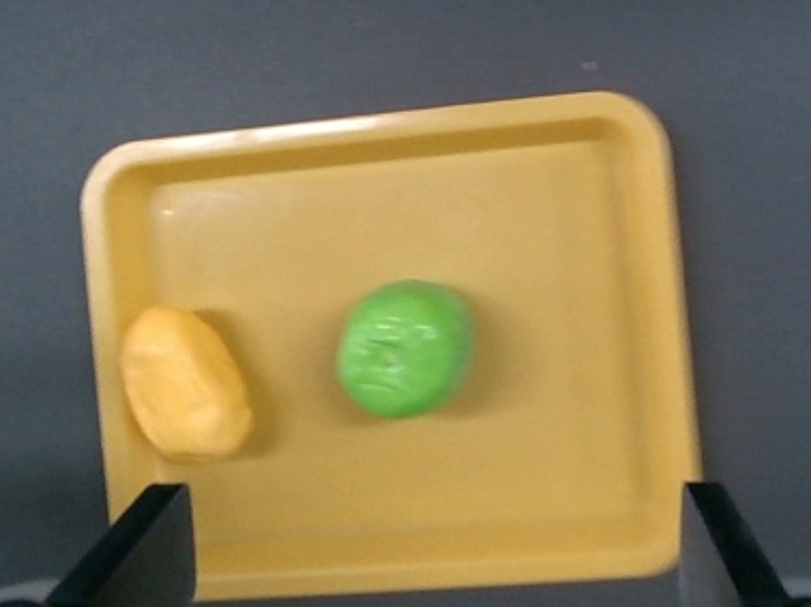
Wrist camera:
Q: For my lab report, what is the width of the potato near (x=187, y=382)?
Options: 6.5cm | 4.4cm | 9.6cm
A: 6.5cm
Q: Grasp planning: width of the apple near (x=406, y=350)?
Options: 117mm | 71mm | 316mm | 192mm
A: 71mm
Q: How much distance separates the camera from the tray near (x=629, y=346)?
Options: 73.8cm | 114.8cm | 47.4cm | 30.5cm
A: 47.4cm
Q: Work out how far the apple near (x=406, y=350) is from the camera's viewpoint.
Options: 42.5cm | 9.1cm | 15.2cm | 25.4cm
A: 42.5cm
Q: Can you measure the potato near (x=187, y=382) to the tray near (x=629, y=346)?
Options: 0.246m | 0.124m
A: 0.246m
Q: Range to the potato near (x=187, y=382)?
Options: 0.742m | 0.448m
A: 0.448m
